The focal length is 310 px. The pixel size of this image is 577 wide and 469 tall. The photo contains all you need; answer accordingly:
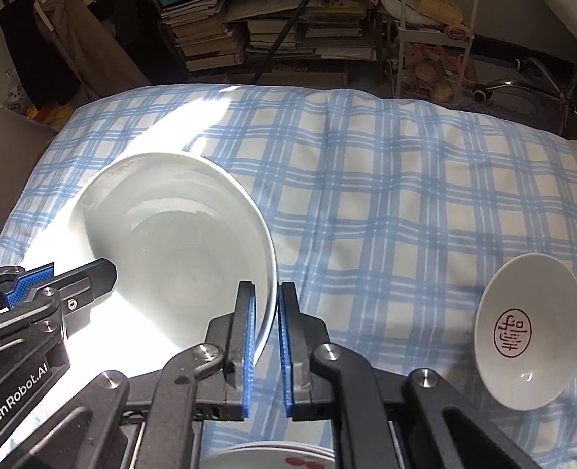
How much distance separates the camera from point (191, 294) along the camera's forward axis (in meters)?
0.156

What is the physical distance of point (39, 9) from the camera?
0.511m

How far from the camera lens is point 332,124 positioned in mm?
327

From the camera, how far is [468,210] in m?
0.262

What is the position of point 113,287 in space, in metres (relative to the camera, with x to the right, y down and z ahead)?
(-0.090, 0.029, 0.144)

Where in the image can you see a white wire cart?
(435,37)

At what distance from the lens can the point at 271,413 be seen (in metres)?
0.218

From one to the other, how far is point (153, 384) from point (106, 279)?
0.091m

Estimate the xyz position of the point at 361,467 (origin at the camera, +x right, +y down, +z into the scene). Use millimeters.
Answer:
(14, 43, 44)

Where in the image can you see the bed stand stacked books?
(291, 27)

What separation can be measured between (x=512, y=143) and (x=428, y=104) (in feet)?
0.387

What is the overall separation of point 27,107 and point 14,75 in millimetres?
148

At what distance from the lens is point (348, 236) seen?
0.886ft

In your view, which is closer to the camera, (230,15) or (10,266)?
(10,266)

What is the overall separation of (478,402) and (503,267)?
111 mm

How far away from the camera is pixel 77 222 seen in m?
0.130

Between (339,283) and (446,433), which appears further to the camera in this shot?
(339,283)

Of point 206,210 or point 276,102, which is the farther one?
point 276,102

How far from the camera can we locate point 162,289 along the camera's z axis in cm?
15.6

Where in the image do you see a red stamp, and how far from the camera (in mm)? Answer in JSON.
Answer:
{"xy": [513, 333], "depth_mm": 202}
